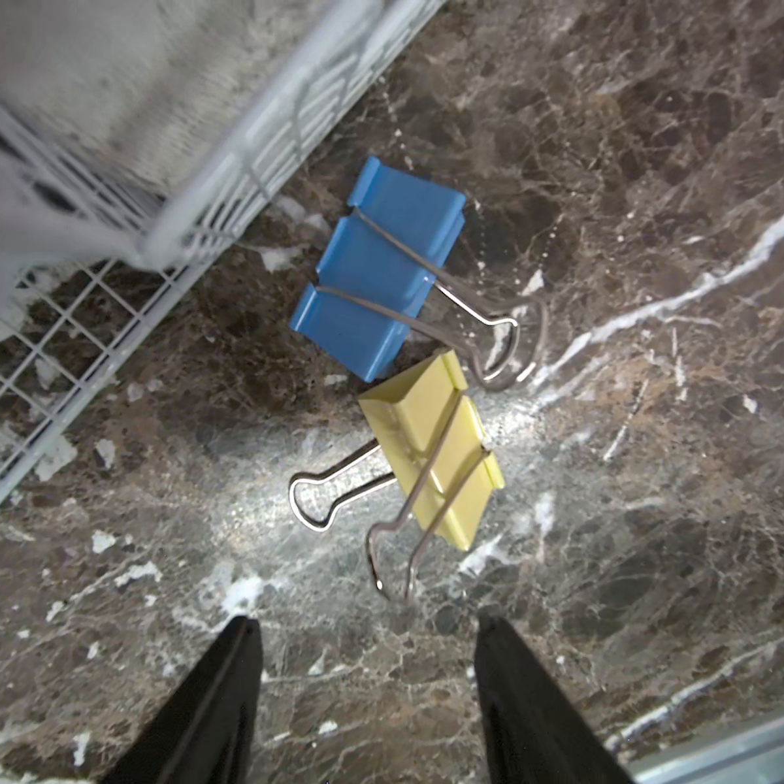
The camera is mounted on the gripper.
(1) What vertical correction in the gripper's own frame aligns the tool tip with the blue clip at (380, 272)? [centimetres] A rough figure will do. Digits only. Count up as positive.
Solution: 6
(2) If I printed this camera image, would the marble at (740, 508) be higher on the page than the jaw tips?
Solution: yes
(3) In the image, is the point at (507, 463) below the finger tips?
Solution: no
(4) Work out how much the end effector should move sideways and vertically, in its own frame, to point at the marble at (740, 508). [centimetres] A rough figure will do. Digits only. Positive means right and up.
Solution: (15, -3)
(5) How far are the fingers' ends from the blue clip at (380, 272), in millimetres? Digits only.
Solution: 86
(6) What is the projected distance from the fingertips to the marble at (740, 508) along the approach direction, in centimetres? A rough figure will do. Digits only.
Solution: 8
